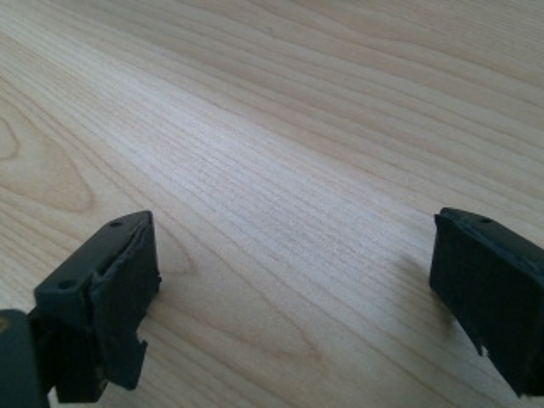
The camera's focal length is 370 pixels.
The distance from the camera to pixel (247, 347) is 9.4 cm.
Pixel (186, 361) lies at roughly 9.2 cm from the camera.
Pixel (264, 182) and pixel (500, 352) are 7.5 cm apart.
